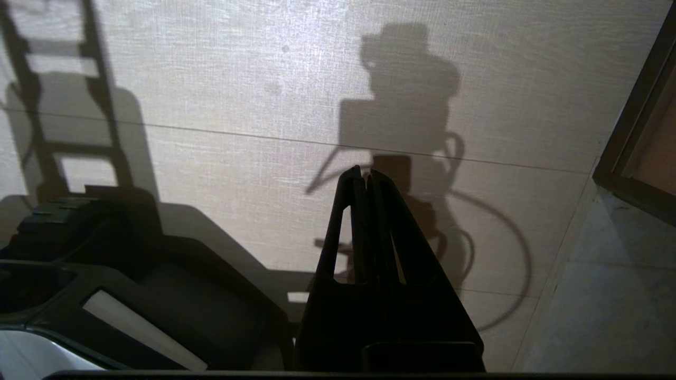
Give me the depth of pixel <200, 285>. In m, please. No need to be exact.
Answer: Roughly 0.48 m from the viewpoint.
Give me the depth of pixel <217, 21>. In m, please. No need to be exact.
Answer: Roughly 0.38 m from the viewpoint.
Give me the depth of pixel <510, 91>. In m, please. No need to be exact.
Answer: Roughly 0.40 m from the viewpoint.
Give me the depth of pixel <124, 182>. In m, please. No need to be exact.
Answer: Roughly 0.46 m from the viewpoint.
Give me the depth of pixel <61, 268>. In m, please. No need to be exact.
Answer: Roughly 0.30 m from the viewpoint.
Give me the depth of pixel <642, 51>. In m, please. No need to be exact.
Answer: Roughly 0.38 m from the viewpoint.
